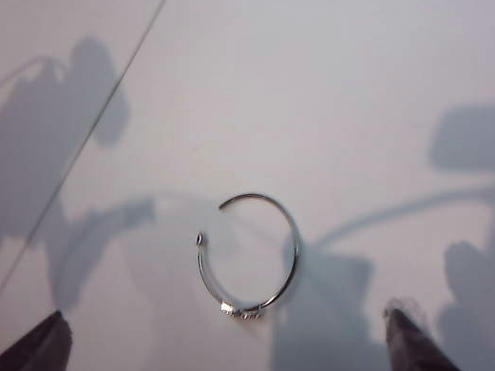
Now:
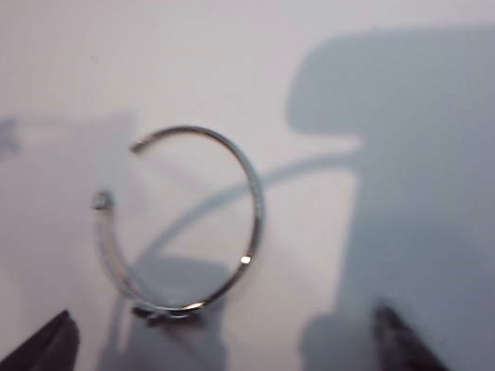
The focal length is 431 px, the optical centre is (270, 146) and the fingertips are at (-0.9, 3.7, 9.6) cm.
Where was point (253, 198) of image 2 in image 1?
[293, 240]
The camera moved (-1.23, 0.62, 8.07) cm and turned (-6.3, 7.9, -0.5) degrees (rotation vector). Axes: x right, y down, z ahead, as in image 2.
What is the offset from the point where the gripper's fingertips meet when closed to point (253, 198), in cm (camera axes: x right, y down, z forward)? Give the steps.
Match in image 1: (293, 240)
Lens distortion: small
Corrected for the turn = (293, 240) rotated by (6.3, -7.9, 0.5) degrees = (233, 191)
Shift in x = 233 - 253 = -20 px
Pixels from centre = 233 - 270 = -37 px
Depth = (focal length * move right - pixels from centre * move ahead) / shift = (431 * (-1.23) - (-37) * 8.07) / (-20) = (-530.13 - (-298.59)) / (-20) = -231.54 / (-20) = 11.6 cm
Right of the camera = (x - centre x) * depth / focal length = (253 - 270) * 11.6 / 431 = -0.5 cm
Down from the camera = (y - centre y) * depth / focal length = (198 - 146) * 11.6 / 431 = 1.4 cm
Offset = (right, down, depth) - fingertips = (-0.5, 1.4, 11.6) - (-0.9, 3.7, 9.6) = (0.4, -2.3, 2.0) cm
If I closed now, would that point be between the fingertips? no
